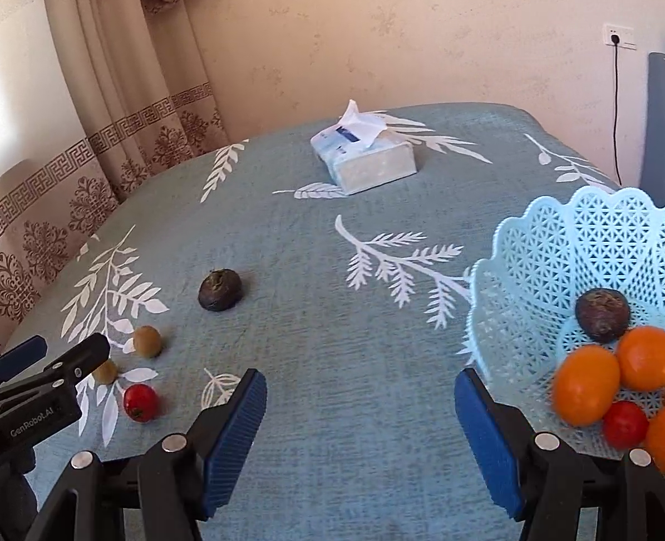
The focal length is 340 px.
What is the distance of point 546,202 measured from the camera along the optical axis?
19.2cm

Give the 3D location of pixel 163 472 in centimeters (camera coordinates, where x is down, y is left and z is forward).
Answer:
(4.5, 4.0, 6.1)

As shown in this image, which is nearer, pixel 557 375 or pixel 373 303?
pixel 557 375

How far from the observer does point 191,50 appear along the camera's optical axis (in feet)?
2.990

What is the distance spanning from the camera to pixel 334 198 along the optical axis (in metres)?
0.377

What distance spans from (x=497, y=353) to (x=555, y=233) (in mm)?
107

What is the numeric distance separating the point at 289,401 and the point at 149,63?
88.3 centimetres

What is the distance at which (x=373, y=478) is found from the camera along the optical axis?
0.490ft

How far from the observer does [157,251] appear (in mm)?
399

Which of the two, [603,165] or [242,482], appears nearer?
[242,482]

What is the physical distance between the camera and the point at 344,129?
412mm

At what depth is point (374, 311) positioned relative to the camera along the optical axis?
0.238m

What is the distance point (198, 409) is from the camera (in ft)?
0.687

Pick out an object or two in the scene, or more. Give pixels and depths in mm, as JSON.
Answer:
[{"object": "basket", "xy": [629, 257], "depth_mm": 176}]

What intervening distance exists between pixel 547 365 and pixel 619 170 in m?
1.488

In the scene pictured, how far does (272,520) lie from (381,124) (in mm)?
364

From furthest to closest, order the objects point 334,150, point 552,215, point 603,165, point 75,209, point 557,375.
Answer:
point 603,165, point 75,209, point 334,150, point 552,215, point 557,375

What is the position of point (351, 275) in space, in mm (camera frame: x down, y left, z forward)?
(4, -15, 274)
